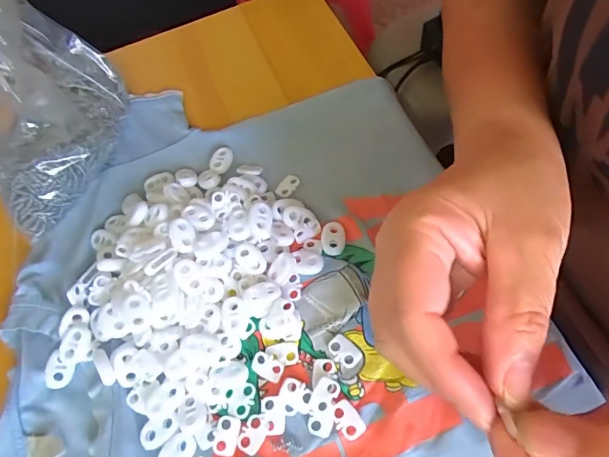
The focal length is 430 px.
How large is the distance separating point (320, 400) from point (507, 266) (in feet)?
0.401

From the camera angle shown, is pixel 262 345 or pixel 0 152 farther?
pixel 0 152

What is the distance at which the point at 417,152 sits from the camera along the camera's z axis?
293 mm

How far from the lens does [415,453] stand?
209mm

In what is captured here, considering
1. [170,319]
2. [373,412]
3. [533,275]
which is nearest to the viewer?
[533,275]

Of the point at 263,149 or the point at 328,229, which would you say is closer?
the point at 328,229

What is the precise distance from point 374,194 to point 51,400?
231mm

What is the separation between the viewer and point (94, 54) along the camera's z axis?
0.334 meters

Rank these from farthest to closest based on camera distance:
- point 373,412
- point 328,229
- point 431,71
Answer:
1. point 431,71
2. point 328,229
3. point 373,412

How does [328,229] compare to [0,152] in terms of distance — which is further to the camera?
[0,152]

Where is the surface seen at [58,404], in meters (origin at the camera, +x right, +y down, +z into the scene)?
(-0.142, 0.102, 0.247)

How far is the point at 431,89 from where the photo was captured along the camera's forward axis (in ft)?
2.166

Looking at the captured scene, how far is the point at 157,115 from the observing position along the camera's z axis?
1.146 ft

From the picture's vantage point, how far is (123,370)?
0.786ft

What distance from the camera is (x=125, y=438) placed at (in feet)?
0.746

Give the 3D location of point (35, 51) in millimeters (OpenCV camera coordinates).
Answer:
(-193, -127, 308)

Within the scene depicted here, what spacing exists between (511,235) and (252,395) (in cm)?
15.7

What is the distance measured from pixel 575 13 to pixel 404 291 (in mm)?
141

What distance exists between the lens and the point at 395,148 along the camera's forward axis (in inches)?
11.85

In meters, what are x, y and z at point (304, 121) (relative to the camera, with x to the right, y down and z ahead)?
(0.000, -0.081, 0.326)

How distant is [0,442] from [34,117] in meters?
0.199

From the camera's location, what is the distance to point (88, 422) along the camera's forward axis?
239 mm

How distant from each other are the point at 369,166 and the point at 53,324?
0.227m
